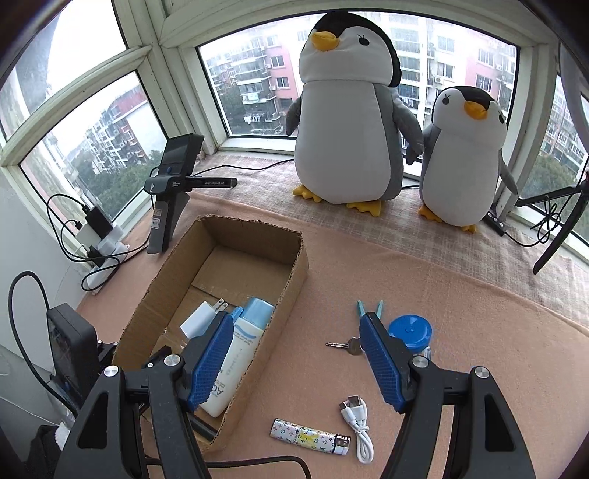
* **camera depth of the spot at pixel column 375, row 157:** 0.272 m.
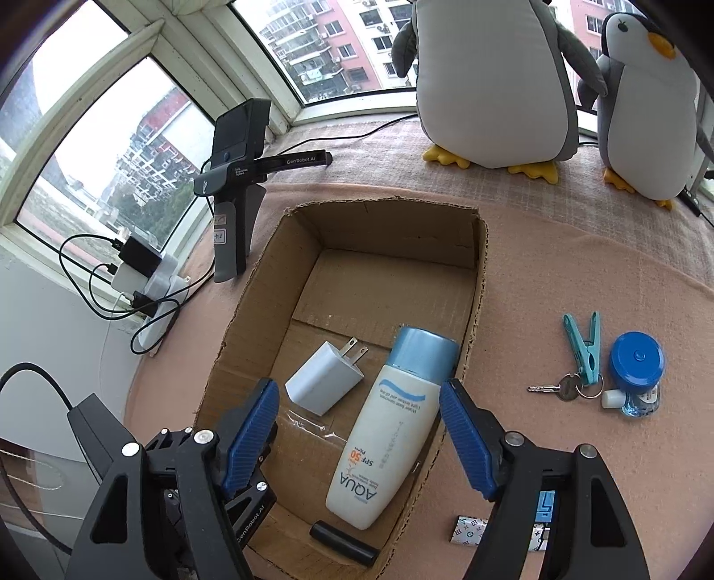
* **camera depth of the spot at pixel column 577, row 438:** 0.129 m.
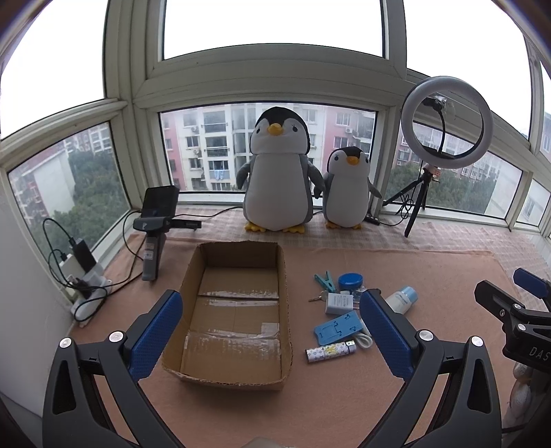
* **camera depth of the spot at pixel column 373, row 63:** 0.340 m.
